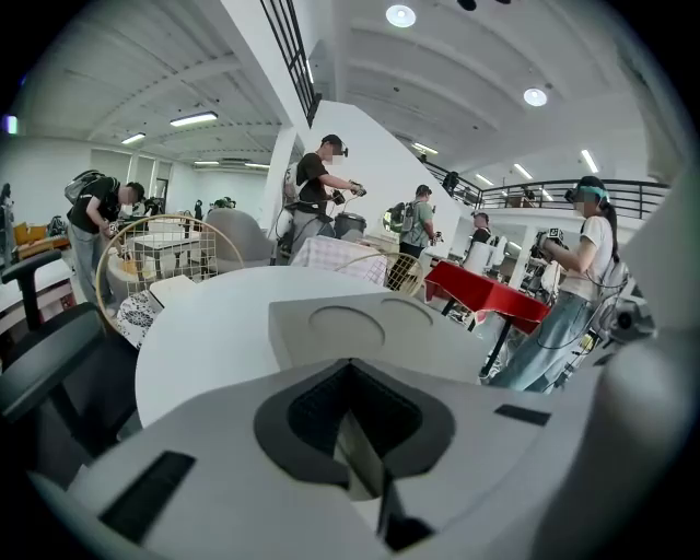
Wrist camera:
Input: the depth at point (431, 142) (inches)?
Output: 204.5
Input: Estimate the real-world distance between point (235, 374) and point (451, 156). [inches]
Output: 346.0
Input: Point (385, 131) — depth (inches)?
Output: 114.0
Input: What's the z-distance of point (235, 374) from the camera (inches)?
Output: 4.9
